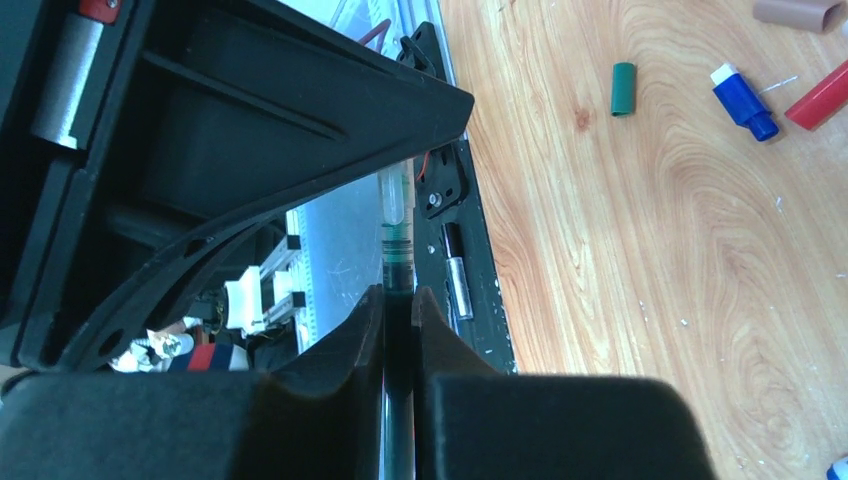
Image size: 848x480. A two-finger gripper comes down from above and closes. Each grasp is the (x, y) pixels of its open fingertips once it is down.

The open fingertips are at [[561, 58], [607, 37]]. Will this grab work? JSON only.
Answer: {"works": false, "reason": "misses"}

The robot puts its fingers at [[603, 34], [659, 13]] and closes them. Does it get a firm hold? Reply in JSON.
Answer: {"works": false, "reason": "misses"}

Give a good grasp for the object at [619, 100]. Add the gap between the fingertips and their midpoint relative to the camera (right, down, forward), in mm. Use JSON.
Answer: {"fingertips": [[602, 94], [654, 84]], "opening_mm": 34, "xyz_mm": [127, -90, 262]}

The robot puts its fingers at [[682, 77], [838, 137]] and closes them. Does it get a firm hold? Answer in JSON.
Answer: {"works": false, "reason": "blocked"}

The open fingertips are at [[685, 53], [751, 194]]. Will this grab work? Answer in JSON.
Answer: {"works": false, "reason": "slips"}

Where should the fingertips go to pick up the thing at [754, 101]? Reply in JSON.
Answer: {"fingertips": [[711, 129], [787, 78]]}

